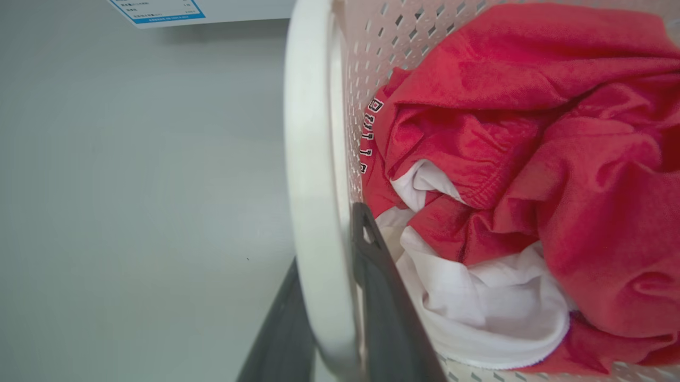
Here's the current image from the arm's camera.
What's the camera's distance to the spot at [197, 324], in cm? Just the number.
22.0
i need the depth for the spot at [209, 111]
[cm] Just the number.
24.3
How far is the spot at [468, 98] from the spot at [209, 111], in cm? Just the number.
22.2
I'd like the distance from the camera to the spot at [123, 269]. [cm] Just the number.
22.7
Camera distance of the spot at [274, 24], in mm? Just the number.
248
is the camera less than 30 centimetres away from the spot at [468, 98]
yes
